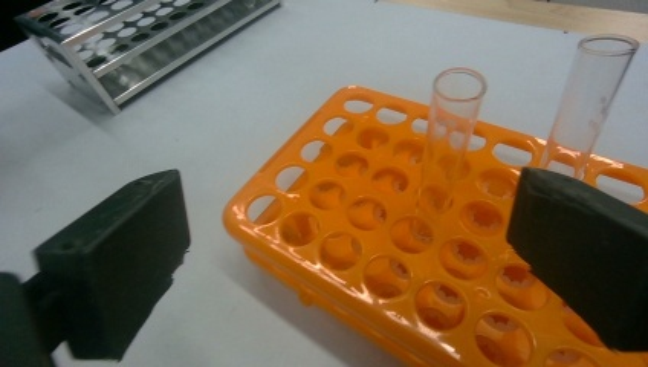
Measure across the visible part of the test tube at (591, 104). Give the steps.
Physical size ~ 1.7 cm
Edge pixels: (563, 92), (609, 112)
Apparent size = sqrt((609 - 563)**2 + (112 - 92)**2) = 50 px
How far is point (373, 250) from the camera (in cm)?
14.1
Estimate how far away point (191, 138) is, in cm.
27.9
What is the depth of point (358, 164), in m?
0.175
